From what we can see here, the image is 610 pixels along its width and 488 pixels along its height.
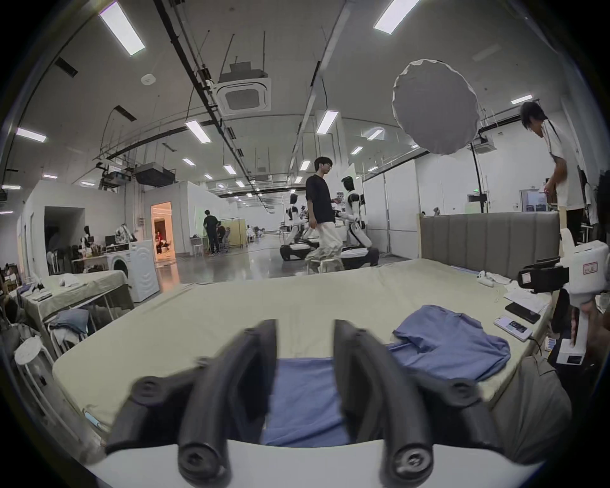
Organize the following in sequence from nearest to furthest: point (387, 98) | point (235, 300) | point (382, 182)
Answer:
1. point (235, 300)
2. point (382, 182)
3. point (387, 98)

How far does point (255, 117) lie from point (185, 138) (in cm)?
329.6

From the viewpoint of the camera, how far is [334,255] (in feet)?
6.201

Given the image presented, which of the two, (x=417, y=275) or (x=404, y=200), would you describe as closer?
(x=417, y=275)

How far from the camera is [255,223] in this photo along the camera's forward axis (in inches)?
318.48

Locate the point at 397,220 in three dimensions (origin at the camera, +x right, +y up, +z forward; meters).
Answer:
(1.810, 0.490, 3.233)

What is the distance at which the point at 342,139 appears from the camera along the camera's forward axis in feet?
20.064

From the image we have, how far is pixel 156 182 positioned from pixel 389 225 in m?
8.057

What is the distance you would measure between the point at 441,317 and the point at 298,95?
6745mm

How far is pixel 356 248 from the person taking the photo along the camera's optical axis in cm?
294.8

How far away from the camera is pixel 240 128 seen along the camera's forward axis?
20.379 feet

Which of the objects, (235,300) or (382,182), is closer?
(235,300)

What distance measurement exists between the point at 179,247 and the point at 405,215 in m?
7.740

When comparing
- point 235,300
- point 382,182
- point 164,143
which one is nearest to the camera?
point 235,300

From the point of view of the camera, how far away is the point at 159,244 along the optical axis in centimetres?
626.0

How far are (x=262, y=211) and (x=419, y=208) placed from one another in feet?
22.859

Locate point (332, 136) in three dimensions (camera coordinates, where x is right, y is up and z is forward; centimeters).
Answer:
(103.7, 414.7, 607.9)

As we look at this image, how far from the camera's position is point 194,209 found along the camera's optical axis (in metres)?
6.663

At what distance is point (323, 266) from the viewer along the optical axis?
1751 millimetres

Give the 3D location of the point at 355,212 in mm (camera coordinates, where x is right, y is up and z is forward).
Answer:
(790, 504, 2719)

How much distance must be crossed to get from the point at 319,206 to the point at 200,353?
6.259ft

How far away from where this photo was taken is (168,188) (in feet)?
19.329

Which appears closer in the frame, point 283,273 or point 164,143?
point 283,273
